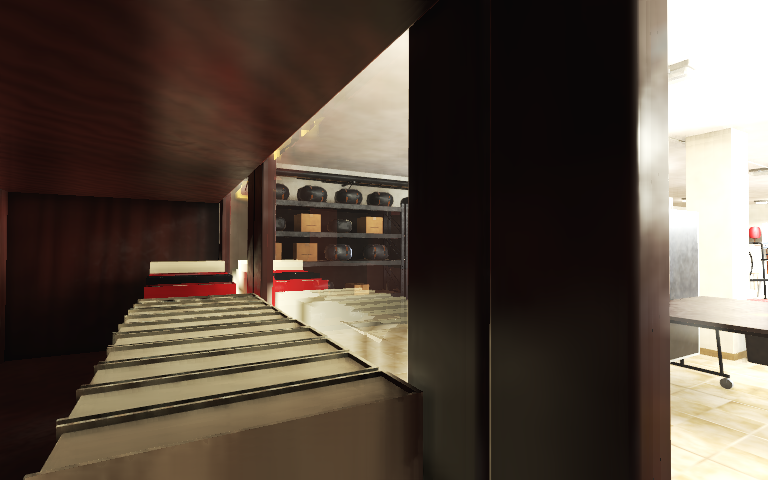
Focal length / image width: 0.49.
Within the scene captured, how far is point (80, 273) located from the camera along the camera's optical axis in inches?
36.75

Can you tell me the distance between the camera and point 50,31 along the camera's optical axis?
21.5cm

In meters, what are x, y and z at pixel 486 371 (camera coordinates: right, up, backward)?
(0.045, -0.058, -0.170)

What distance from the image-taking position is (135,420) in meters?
0.17

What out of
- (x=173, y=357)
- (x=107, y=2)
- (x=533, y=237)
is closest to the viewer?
(x=533, y=237)

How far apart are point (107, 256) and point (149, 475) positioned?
102.6cm

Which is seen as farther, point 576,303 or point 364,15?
point 364,15

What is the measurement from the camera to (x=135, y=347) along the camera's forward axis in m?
0.28

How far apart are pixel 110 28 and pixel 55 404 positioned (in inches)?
27.19

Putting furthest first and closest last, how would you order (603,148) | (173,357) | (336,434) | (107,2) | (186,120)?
(186,120)
(173,357)
(107,2)
(336,434)
(603,148)

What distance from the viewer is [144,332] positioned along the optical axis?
319 mm

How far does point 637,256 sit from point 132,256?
113.1 centimetres

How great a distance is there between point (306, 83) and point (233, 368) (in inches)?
7.93

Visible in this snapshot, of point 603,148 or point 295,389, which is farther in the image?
point 295,389

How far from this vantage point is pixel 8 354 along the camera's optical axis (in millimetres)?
869

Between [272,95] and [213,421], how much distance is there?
23.9 centimetres

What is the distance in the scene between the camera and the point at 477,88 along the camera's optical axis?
0.17 metres

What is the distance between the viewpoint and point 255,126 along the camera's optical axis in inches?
15.15

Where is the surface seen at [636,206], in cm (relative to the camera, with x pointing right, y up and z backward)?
(7.4, 1.0, -11.3)

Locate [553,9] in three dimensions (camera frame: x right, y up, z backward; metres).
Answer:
(0.060, 0.082, -0.137)

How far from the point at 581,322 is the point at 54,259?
1.15 metres

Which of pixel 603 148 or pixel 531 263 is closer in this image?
pixel 603 148

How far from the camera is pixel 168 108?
33.6cm
